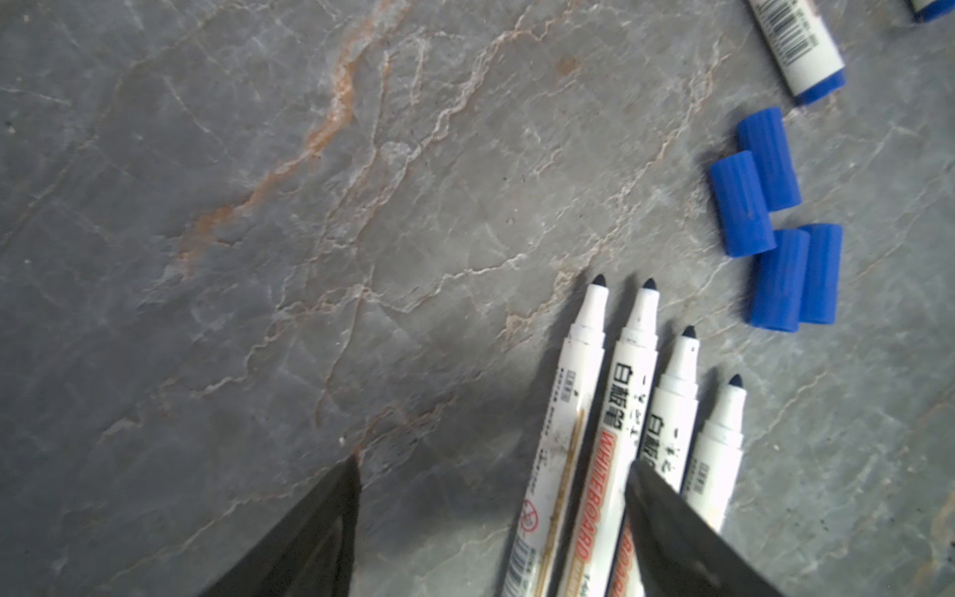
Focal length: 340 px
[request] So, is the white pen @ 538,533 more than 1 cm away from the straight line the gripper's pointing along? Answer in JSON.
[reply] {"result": true}
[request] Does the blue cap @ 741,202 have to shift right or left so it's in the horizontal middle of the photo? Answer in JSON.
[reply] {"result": "left"}
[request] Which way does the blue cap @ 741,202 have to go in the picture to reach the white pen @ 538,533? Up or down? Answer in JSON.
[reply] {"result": "down"}
